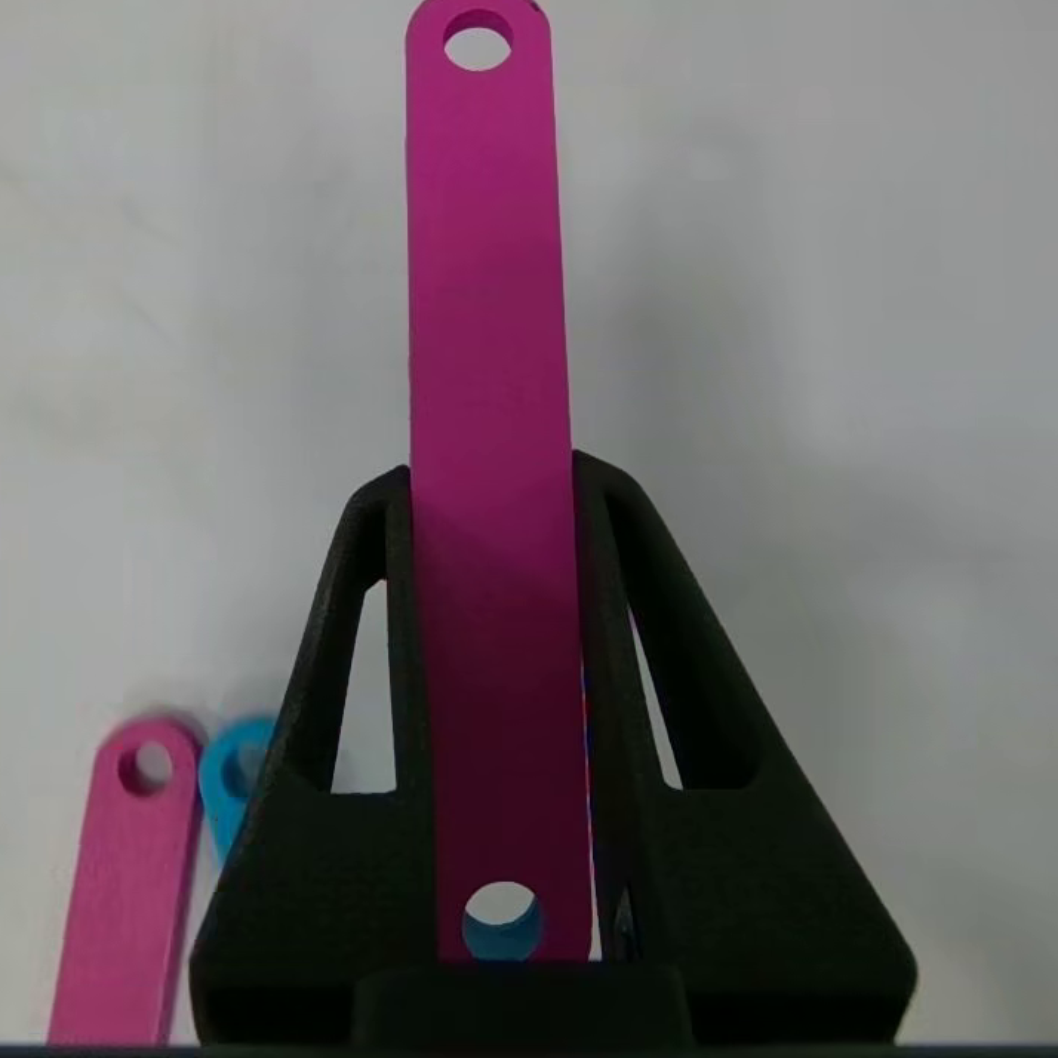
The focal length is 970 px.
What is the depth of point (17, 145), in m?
0.19
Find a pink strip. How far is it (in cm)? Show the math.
Location: (488, 362)
Edges: (410, 481), (572, 472)
Span in pixels = √((572 - 410)² + (481 - 472)²) = 162 px
Physical span ≈ 2.0 cm
Distance from the camera = focal length · physical span / span in pixels = 970 · 2.0 / 162 = 12.0 cm
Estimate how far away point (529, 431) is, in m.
0.12
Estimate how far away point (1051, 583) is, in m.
0.17
